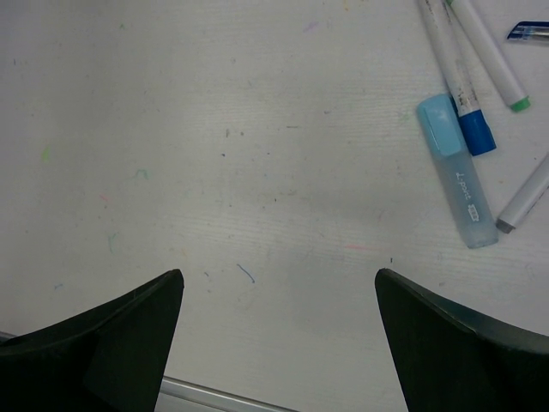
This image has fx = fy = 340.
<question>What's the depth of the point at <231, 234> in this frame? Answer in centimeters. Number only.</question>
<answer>32.8</answer>
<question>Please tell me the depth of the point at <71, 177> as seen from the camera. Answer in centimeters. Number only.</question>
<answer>38.2</answer>
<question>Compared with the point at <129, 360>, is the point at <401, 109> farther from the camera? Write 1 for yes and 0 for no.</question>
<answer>1</answer>
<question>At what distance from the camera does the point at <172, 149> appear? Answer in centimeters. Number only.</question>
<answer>33.5</answer>
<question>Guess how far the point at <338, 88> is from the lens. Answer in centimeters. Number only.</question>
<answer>27.8</answer>
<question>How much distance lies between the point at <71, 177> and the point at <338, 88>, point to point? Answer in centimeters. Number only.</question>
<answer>31.2</answer>
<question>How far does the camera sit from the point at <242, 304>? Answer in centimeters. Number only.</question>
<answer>33.4</answer>
